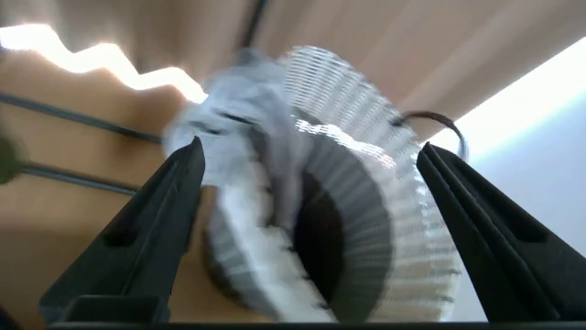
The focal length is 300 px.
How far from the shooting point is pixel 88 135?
618mm

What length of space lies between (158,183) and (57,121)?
66.0cm

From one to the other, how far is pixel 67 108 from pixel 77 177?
0.15 m

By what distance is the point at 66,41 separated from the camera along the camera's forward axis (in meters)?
0.66

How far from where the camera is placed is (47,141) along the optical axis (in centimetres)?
58.2

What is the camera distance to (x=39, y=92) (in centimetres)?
60.3

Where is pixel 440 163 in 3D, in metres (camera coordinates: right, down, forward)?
(0.069, -0.001, 0.137)

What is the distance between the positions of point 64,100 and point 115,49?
0.560 feet

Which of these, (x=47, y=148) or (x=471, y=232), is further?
(x=47, y=148)

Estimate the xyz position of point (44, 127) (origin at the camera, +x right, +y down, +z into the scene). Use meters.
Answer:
(-0.499, -0.076, 0.587)

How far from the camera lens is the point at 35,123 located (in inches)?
22.95

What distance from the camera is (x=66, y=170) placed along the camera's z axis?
58.6 cm

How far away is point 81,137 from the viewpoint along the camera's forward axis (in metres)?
0.61

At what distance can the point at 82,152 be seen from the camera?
606 mm

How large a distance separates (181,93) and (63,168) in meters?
0.30

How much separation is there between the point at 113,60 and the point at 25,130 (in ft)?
0.78

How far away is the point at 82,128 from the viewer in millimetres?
616

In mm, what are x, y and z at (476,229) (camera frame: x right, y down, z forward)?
(68, 24, 109)

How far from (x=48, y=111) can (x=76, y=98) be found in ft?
0.19
